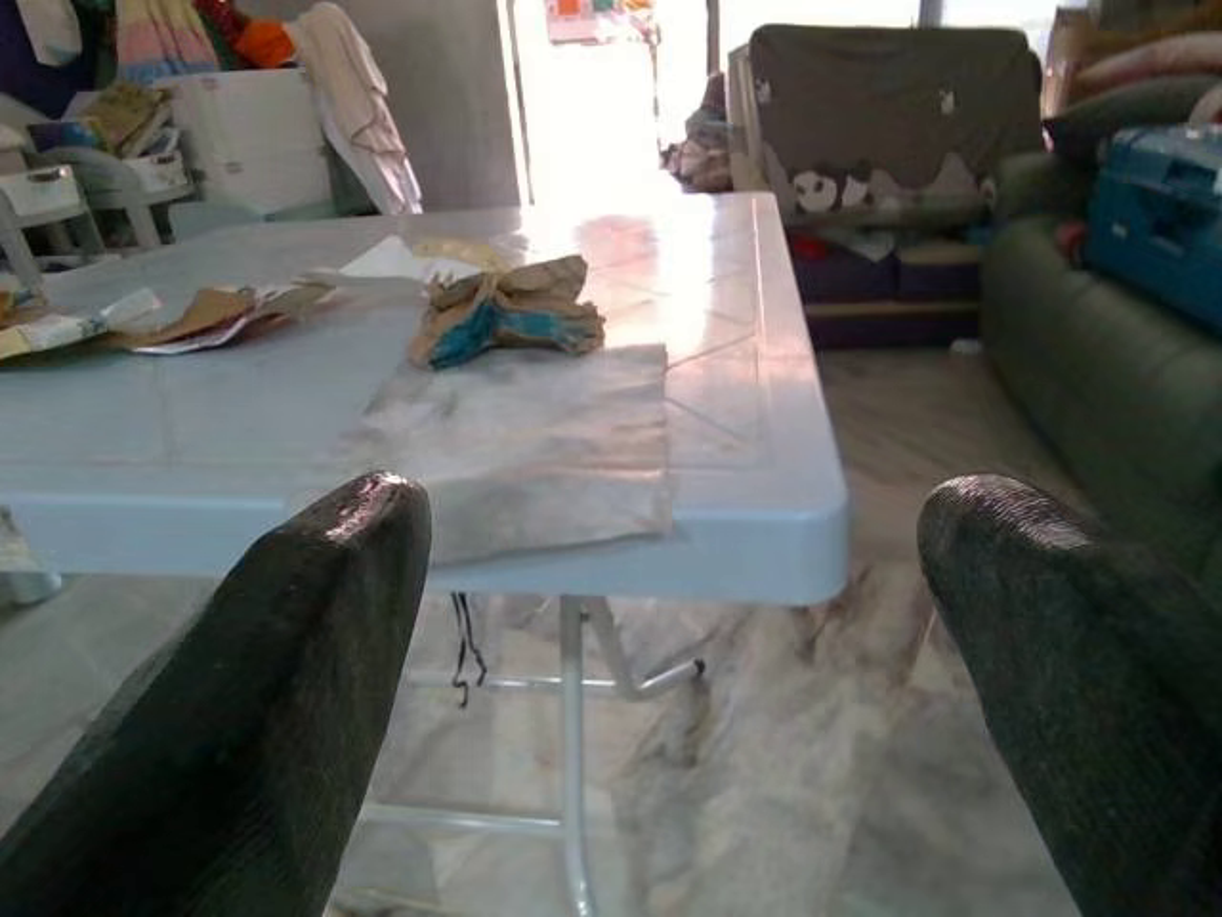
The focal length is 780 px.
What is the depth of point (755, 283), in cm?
54.5
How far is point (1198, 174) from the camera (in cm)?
119.5
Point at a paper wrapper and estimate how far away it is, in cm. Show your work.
Pixel: (527, 306)
Edge pixels: (423, 321), (586, 303)
Apparent span = √((586 - 423)² + (321 - 303)²) = 164 px
True span ≈ 9.5 cm
Distance = focal length · true span / apparent span = 780 · 9.5 / 164 = 45.2 cm
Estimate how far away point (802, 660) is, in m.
1.211
